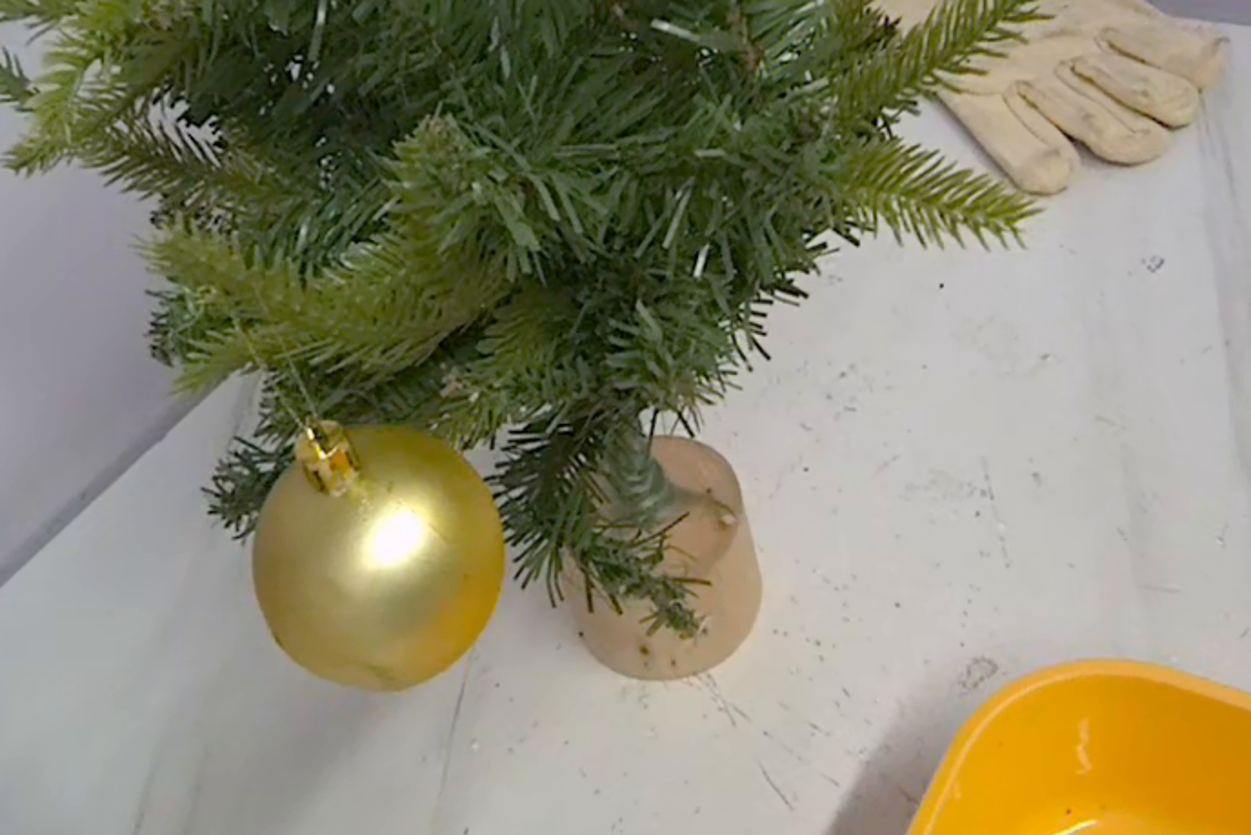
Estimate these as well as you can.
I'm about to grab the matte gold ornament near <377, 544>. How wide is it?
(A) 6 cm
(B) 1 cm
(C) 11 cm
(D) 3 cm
A
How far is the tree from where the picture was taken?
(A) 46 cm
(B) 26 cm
B
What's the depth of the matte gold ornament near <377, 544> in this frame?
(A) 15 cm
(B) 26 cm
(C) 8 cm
B
